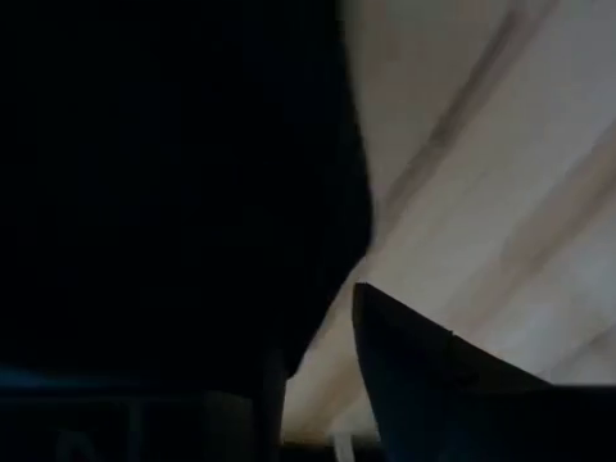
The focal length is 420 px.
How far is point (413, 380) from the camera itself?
7.1 cm

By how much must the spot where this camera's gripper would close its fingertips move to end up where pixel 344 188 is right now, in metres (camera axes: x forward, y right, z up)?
(0.026, 0.007, 0.034)

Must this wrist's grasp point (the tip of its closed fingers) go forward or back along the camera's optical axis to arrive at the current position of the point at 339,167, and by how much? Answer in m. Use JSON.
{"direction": "forward", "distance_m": 0.021}

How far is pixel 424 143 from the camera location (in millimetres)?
132

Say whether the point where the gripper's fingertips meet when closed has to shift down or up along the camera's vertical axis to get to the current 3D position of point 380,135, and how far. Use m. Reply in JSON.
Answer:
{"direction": "up", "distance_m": 0.049}

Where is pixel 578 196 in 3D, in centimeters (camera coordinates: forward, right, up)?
(15.3, 9.7, 1.2)

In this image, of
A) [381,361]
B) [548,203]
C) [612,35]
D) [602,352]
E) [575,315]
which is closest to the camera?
[381,361]

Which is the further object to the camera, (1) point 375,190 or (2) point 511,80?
(1) point 375,190

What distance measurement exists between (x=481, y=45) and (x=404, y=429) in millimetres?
99

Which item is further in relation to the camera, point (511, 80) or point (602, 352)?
point (602, 352)

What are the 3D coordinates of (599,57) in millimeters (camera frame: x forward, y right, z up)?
(120, 82, 49)

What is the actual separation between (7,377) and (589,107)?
0.223 meters

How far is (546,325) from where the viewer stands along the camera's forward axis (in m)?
0.203

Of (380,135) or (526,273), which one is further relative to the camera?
(526,273)

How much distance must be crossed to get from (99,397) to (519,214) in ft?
0.510

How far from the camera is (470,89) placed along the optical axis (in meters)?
0.122

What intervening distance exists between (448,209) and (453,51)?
0.182ft

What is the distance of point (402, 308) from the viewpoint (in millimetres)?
90

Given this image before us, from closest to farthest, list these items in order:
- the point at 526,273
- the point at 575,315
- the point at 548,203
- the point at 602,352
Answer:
the point at 548,203 → the point at 526,273 → the point at 575,315 → the point at 602,352

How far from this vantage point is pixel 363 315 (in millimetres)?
96

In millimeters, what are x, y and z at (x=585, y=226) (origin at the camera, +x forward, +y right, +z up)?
(163, 106, 2)

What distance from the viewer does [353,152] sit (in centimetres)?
12.8

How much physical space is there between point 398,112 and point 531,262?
3.68 inches

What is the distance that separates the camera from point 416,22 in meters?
0.109

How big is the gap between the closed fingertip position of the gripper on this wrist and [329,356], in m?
0.101

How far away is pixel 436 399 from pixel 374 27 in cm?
9.1

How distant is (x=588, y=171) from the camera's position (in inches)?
5.73
